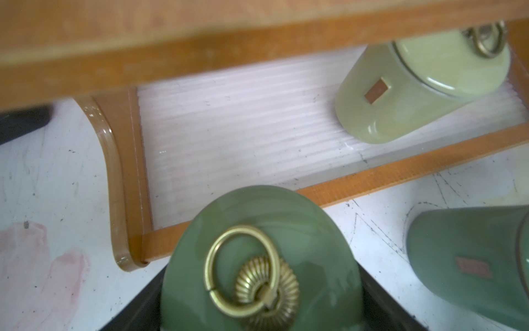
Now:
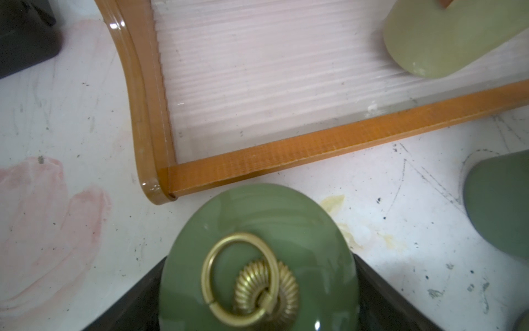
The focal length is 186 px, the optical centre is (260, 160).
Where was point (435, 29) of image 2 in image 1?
[368, 115]
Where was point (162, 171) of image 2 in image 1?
[135, 240]
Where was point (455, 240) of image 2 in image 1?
[399, 287]
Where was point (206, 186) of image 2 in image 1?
hidden
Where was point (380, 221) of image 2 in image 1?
hidden
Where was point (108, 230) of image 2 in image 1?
[87, 291]
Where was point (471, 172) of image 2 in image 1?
[413, 224]
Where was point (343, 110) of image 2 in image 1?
[302, 170]
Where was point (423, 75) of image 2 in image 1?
[368, 142]
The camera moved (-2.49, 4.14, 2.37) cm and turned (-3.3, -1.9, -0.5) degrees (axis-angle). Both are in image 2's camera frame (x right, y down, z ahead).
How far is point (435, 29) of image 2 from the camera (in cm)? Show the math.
Match in image 1: (368, 115)
Lens distortion: small, but non-square pixels can throw off triangulation
Depth by eye ≈ 12.9 cm
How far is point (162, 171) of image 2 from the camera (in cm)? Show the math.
Match in image 1: (135, 240)
Lens distortion: small, but non-square pixels can throw off triangulation
Depth by eye ≈ 11.8 cm
